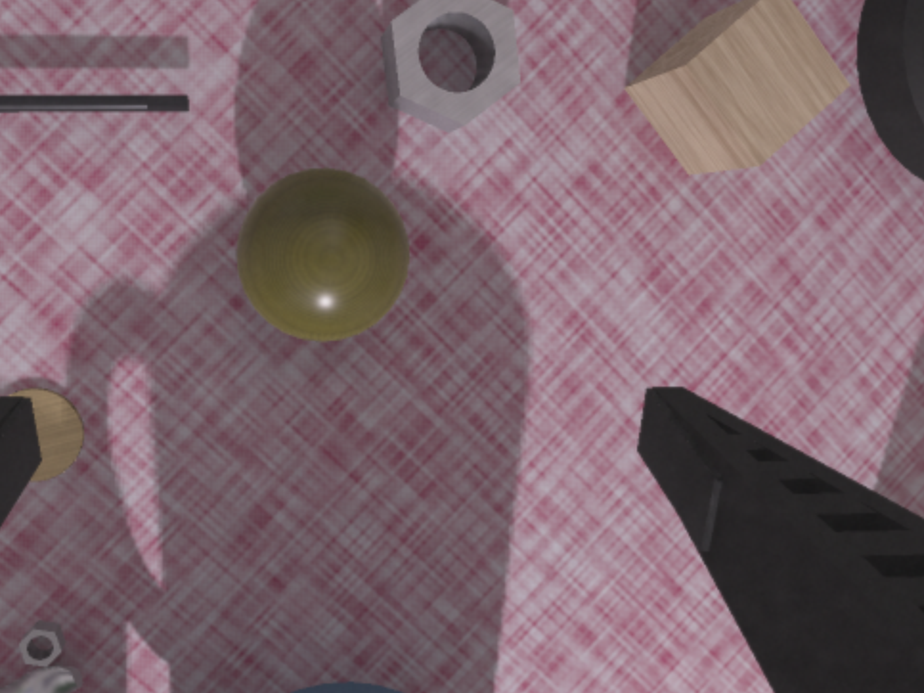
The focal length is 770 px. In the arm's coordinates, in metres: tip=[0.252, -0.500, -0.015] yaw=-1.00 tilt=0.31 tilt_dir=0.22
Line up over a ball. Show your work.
Ball: at (322, 255)
Going straight down, the gripper lands at: (304, 338)
Gap right in the image ≈ 0.003 m
Gap up in the image ≈ 0.021 m
Image right, in the arm's axes = (cos(yaw), sin(yaw)) = (cos(-1.00), sin(-1.00)) = (0.540, -0.841)
Image up, in the arm's axes = (-sin(yaw), cos(yaw)) = (0.841, 0.540)
Move = gap right * image right + gap up * image up = 0.003 * (0.540, -0.841) + 0.021 * (0.841, 0.540) = (0.019, 0.009) m
Goal = tip + move = (0.252, -0.500) + (0.019, 0.009) = (0.271, -0.491) m
Distance to move = sqrt(0.019^2 + 0.009^2) = 0.021 m
Lined up before moving (within 0.02 m)? 0.021 >= 0.02, so no
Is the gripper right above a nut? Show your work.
Nut: at (477, 31)
Going straight down, the gripper lands at: (304, 338)
Gap right in the image ≈ 0.047 m
Gap up in the image ≈ 0.078 m
Image right, in the arm's axes = (cos(yaw), sin(yaw)) = (cos(-1.00), sin(-1.00)) = (0.540, -0.841)
Image up, in the arm's axes = (-sin(yaw), cos(yaw)) = (0.841, 0.540)
Move = gap right * image right + gap up * image up = 0.047 * (0.540, -0.841) + 0.078 * (0.841, 0.540) = (0.091, 0.003) m
Goal = tip + move = (0.252, -0.500) + (0.091, 0.003) = (0.343, -0.497) m
Distance to move = sqrt(0.091^2 + 0.003^2) = 0.091 m
Lined up (within 0.02 m)? 0.091 >= 0.02, so no
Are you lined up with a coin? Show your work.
Coin: at (54, 431)
Going straight down, the gripper lands at: (304, 338)
Gap right in the image ≈ -0.065 m
Gap up in the image ≈ -0.027 m
Image right, in the arm's axes = (cos(yaw), sin(yaw)) = (cos(-1.00), sin(-1.00)) = (0.540, -0.841)
Image up, in the arm's axes = (-sin(yaw), cos(yaw)) = (0.841, 0.540)
Move = gap right * image right + gap up * image up = -0.065 * (0.540, -0.841) + (-0.027) * (0.841, 0.540) = (-0.058, 0.040) m
Goal = tip + move = (0.252, -0.500) + (-0.058, 0.040) = (0.194, -0.460) m
Distance to move = sqrt((-0.058)^2 + 0.040^2) = 0.070 m
Lined up (within 0.02 m)? 0.070 >= 0.02, so no
